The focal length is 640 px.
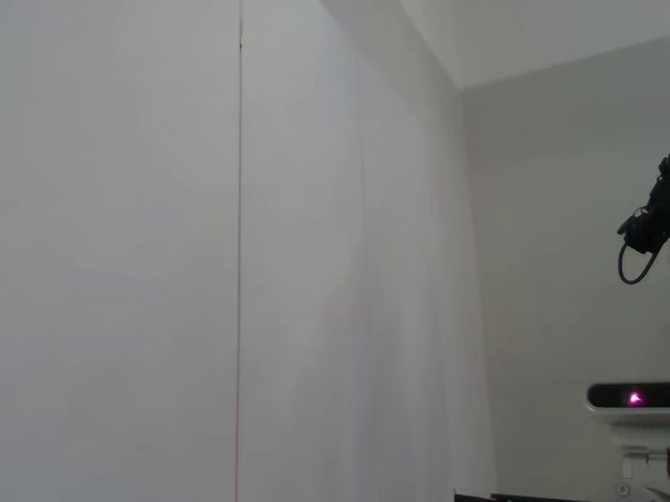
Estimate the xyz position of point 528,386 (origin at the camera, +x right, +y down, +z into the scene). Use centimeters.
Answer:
(48.0, 31.9, 154.2)

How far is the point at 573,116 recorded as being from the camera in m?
1.637

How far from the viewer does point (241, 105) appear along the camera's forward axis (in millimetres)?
796

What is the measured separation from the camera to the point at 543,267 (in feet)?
5.230

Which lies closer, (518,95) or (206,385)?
(206,385)

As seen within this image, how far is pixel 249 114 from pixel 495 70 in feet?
3.774

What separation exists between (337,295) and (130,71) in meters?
0.446

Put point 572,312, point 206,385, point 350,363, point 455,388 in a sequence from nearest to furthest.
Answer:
point 206,385 < point 350,363 < point 455,388 < point 572,312

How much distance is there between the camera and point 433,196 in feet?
4.718

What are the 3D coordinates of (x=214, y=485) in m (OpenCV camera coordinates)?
(-0.114, 0.232, 0.642)

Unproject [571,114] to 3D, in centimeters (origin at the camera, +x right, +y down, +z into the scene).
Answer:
(61.9, -35.7, 164.1)

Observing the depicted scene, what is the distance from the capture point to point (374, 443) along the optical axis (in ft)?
3.192

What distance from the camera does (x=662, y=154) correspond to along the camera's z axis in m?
1.528

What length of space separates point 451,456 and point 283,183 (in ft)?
2.323

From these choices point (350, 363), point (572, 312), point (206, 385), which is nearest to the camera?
point (206, 385)

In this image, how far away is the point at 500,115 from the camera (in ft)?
5.670

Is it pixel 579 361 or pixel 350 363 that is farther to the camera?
pixel 579 361

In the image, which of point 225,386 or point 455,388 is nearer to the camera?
point 225,386

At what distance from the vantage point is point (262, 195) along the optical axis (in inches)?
31.73

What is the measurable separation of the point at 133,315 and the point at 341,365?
1.329 feet

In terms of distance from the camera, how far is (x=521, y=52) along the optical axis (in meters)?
1.730

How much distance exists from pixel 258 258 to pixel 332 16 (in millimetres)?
523

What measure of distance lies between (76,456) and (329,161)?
60.7cm
